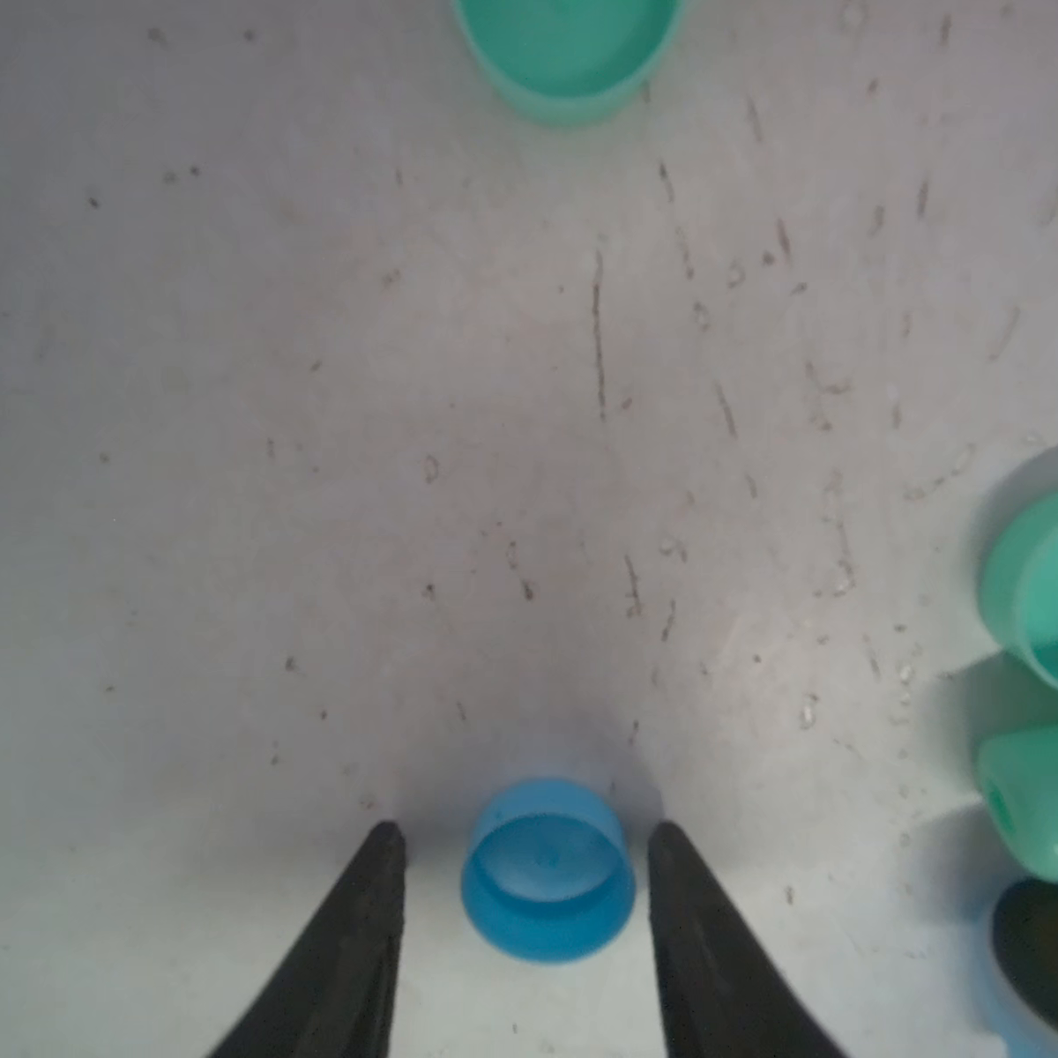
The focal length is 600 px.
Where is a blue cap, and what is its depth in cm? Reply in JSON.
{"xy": [550, 879], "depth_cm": 9.6}
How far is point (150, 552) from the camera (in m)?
0.088
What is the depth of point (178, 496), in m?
0.086
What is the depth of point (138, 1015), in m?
0.108
